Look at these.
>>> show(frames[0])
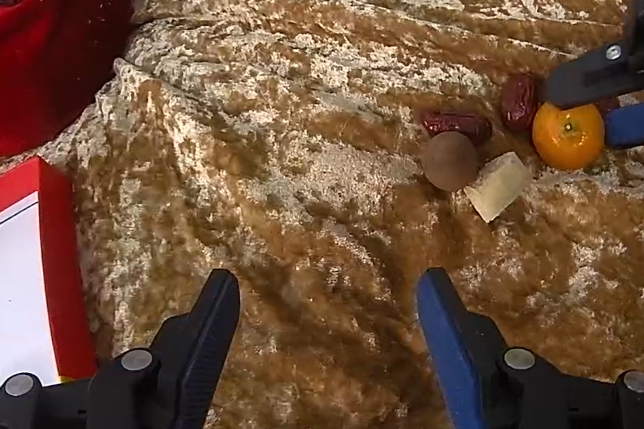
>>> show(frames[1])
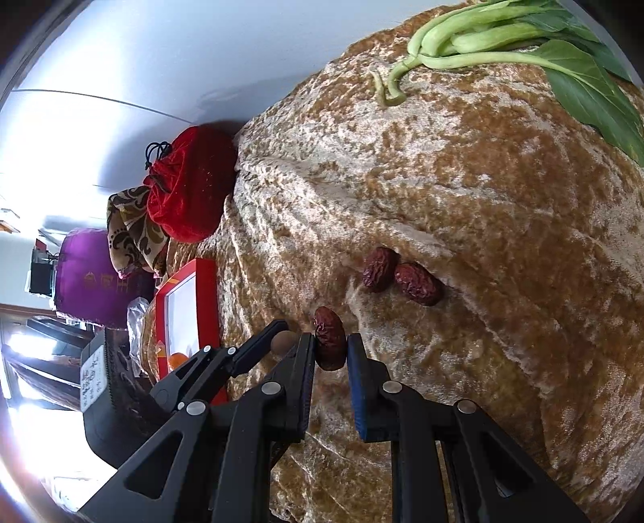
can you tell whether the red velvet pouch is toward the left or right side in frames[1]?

Left.

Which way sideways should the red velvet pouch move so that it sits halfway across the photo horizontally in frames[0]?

Right.

